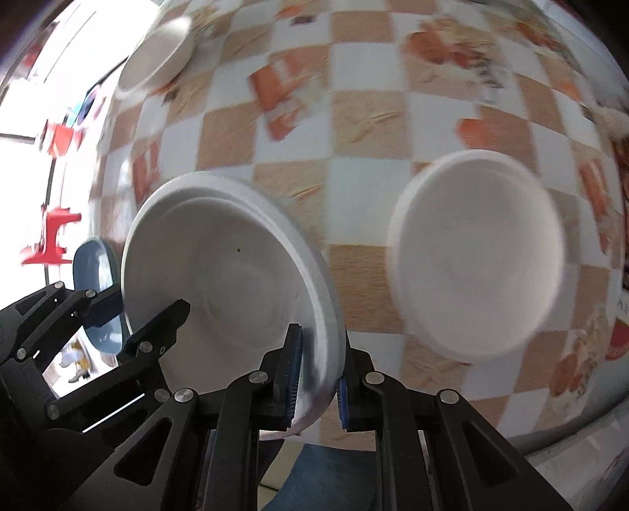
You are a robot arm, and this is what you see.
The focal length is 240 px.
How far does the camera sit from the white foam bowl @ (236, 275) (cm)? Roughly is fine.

Maybe 13 centimeters.

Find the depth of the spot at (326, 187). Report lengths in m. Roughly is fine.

Close to 0.18 meters.

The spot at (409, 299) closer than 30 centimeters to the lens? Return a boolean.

true

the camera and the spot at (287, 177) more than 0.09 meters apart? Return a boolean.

true

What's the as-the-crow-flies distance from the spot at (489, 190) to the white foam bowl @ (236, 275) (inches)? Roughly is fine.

Around 7 inches, point to point.

